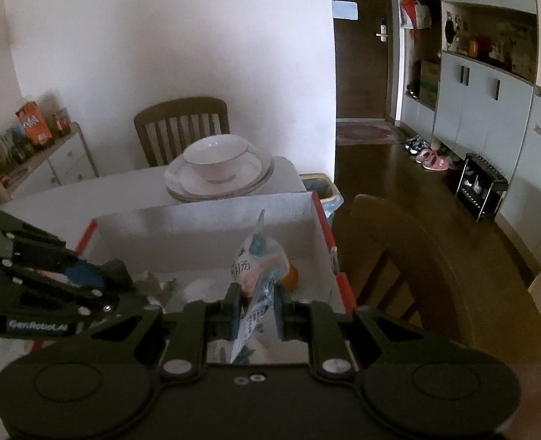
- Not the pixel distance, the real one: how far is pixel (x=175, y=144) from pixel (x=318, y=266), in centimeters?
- 109 cm
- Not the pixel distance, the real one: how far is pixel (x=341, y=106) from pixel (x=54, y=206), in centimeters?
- 277 cm
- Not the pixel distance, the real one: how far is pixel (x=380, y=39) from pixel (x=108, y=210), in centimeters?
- 295 cm
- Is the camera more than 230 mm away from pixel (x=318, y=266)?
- yes
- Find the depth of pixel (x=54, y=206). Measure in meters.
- 0.53 m
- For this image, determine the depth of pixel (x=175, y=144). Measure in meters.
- 1.18 m
